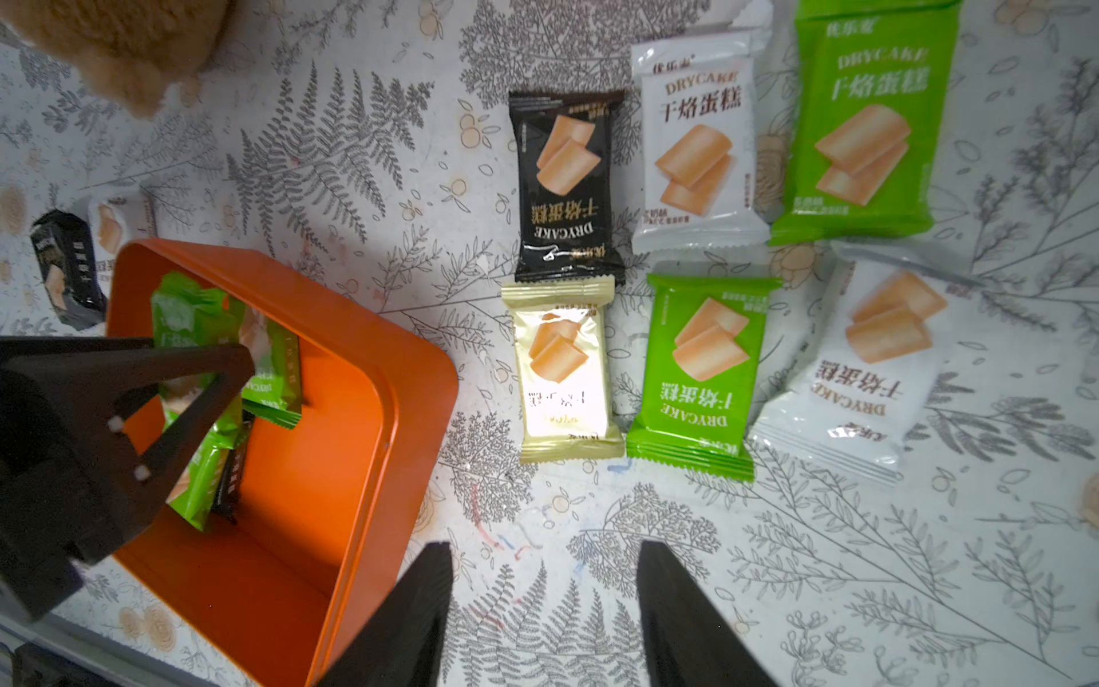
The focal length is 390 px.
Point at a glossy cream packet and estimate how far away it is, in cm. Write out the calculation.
Location: (555, 308)
Endpoints: (557, 281), (568, 458)
Size in pixels = √((568 − 557)² + (458 − 281)²) = 177 px
Actual size ≈ 8.0 cm
Depth = focal length × actual size ÷ size in pixels = 390 × 8.0 ÷ 177 = 17.6 cm
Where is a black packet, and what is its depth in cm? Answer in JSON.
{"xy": [566, 235], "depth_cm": 17.5}
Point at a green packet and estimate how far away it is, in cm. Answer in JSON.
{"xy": [876, 46], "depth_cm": 13.7}
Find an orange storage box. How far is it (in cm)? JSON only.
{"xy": [280, 583], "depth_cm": 25.5}
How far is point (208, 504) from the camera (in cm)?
25.0
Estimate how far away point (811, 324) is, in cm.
16.4
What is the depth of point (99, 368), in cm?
13.5
